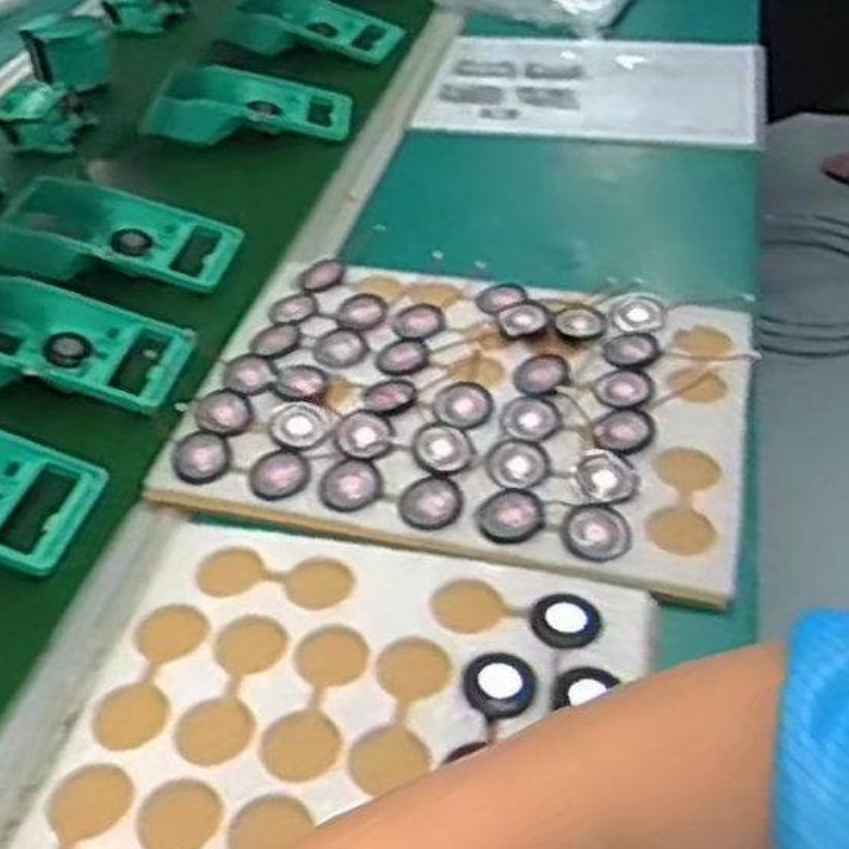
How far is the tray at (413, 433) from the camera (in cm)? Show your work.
Opposite edges: (199, 387), (745, 487)
True span ≈ 33.5 cm
Apparent span = √((745 − 199)² + (487 − 387)²) = 555 px
Focal length ≈ 1140 px
Depth = focal length × true span / apparent span = 1140 × 33.5 / 555 = 68.8 cm
